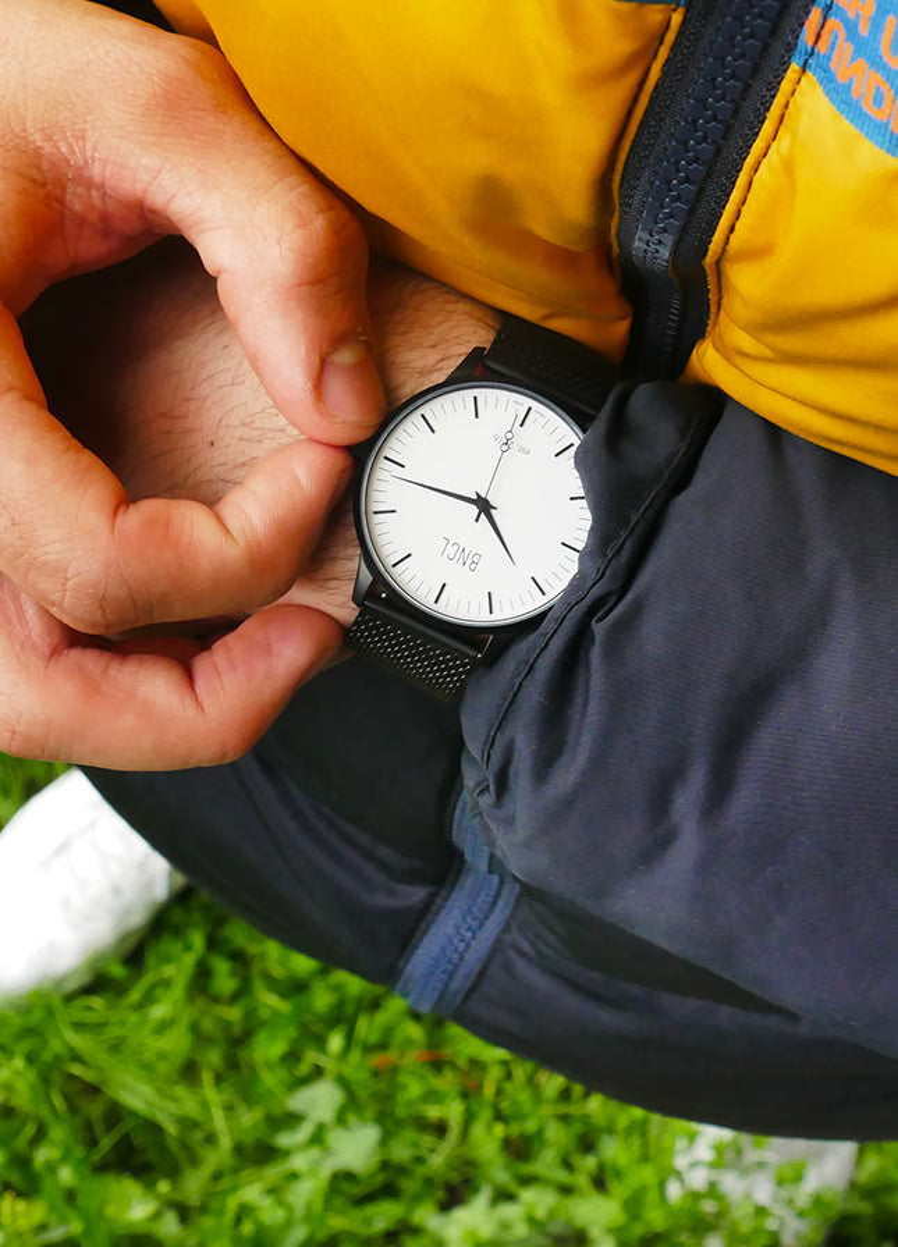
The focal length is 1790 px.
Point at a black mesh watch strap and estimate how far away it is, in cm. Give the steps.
Position in the image: (416, 633)
Endpoints: (400, 672), (561, 336)
Span in pixels = sqrt((561 - 400)**2 + (672 - 336)**2) = 373 px
Real span ~ 6.2 cm
Depth = focal length * real span / span in pixels = 1790 * 6.2 / 373 = 29.8 cm
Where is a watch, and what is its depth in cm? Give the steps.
Position in the image: (475, 507)
Endpoints: (403, 674), (550, 331)
Span in pixels = sqrt((550 - 403)**2 + (674 - 331)**2) = 373 px
Real span ~ 6.2 cm
Depth = focal length * real span / span in pixels = 1790 * 6.2 / 373 = 29.8 cm
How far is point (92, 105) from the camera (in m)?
0.287
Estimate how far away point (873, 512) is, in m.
0.269
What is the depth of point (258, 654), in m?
0.297
